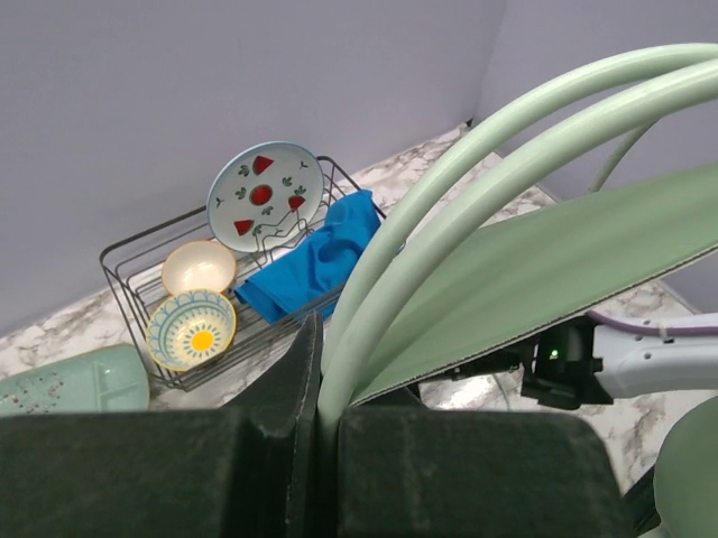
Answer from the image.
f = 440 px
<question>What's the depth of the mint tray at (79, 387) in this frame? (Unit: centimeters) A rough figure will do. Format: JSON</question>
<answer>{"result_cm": 63}</answer>
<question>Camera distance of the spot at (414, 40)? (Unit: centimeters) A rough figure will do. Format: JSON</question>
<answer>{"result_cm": 76}</answer>
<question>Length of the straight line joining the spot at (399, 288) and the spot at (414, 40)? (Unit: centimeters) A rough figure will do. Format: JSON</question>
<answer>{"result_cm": 80}</answer>
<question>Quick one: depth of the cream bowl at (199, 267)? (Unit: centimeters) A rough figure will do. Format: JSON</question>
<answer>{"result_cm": 71}</answer>
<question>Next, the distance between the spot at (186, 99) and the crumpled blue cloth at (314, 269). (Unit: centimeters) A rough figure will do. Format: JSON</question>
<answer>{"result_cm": 29}</answer>
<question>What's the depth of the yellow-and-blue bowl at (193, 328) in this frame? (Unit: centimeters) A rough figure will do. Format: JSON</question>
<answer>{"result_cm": 64}</answer>
